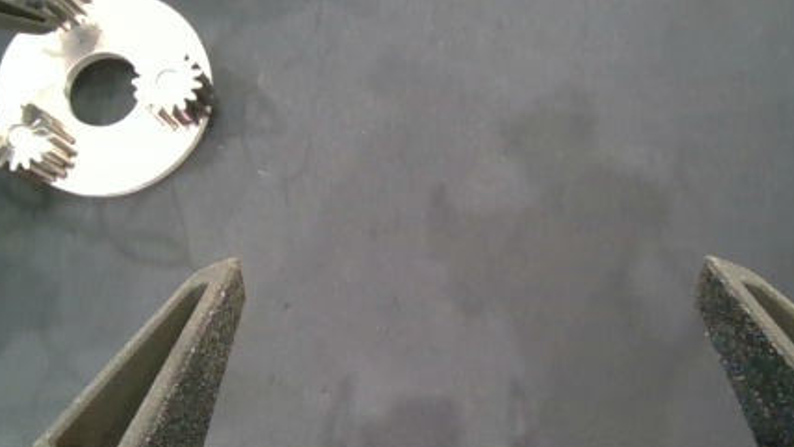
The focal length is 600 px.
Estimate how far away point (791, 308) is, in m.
0.104
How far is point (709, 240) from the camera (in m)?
0.378
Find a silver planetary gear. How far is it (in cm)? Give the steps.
Location: (173, 84)
Endpoints: (143, 104), (211, 84)
Apparent size = √((211 - 143)² + (104 - 84)²) = 71 px
Real size ≈ 4.5 cm
Depth = focal length × real size / apparent size = 600 × 4.5 / 71 = 38.0 cm
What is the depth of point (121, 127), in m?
0.382
